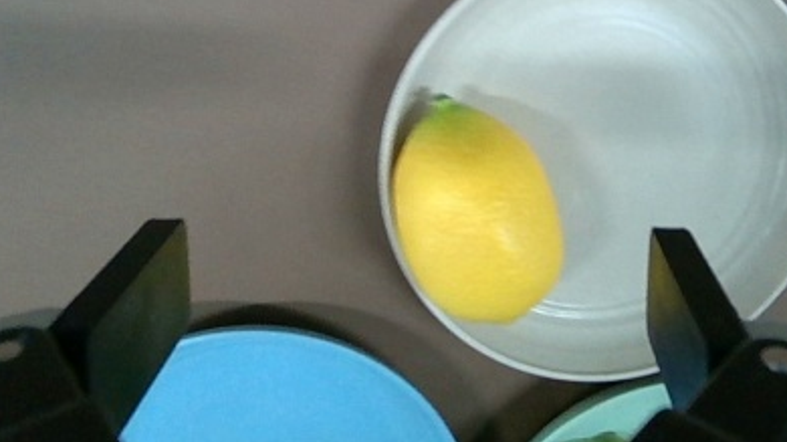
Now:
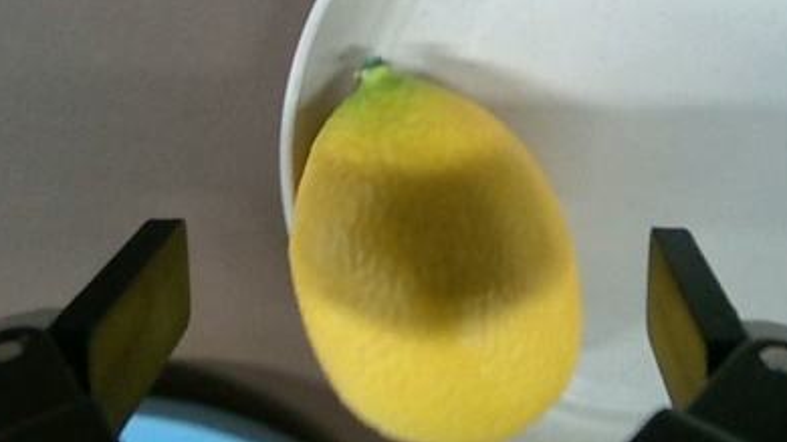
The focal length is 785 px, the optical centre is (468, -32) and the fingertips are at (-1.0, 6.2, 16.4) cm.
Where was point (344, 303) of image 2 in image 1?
[439, 232]
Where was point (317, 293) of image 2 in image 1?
[422, 226]
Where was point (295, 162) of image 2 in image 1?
[392, 154]
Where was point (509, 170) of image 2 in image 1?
[527, 157]
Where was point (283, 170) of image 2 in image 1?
[383, 159]
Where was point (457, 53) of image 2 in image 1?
[482, 91]
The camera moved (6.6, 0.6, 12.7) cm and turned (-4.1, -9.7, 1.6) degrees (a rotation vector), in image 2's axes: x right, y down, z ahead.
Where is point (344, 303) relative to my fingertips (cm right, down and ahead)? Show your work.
Match in image 1: (439, 232)
Lens distortion: small
With the camera's turn undone = (439, 232) rotated by (4.1, 9.7, -1.6) degrees = (578, 172)
Disparity in x = 578 − 344 = 234 px
Pixels from centre = 578 − 468 = 110 px
Depth = (focal length × move right − pixels from centre × move ahead) ÷ disparity = (785 × 6.6 − 110 × 12.7) ÷ 234 = (5181 − 1397) ÷ 234 = 3784 ÷ 234 = 16.2 cm
Right of the camera = (x − centre x) × depth ÷ focal length = (344 − 468) × 16.2 ÷ 785 = -2.6 cm
Down from the camera = (y − centre y) × depth ÷ focal length = (303 − (-32)) × 16.2 ÷ 785 = 6.9 cm
Offset = (right, down, depth) − fingertips = (-2.6, 6.9, 16.2) − (-1.0, 6.2, 16.4) = (-1.6, 0.7, -0.2) cm
Between the fingers? yes
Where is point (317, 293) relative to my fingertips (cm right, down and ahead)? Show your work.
Match in image 1: (422, 226)
Lens distortion: small
With the camera's turn undone = (422, 226) rotated by (4.1, 9.7, -1.6) degrees = (561, 165)
Disparity in x = 561 − 317 = 244 px
Pixels from centre = 561 − 468 = 93 px
Depth = (focal length × move right − pixels from centre × move ahead) ÷ disparity = (785 × 6.6 − 93 × 12.7) ÷ 244 = (5181 − 1181.1) ÷ 244 = 3999.9 ÷ 244 = 16.4 cm
Right of the camera = (x − centre x) × depth ÷ focal length = (317 − 468) × 16.4 ÷ 785 = -3.2 cm
Down from the camera = (y − centre y) × depth ÷ focal length = (293 − (-32)) × 16.4 ÷ 785 = 6.8 cm
Offset = (right, down, depth) − fingertips = (-3.2, 6.8, 16.4) − (-1.0, 6.2, 16.4) = (-2.2, 0.6, 0.0) cm
Between the fingers? maybe
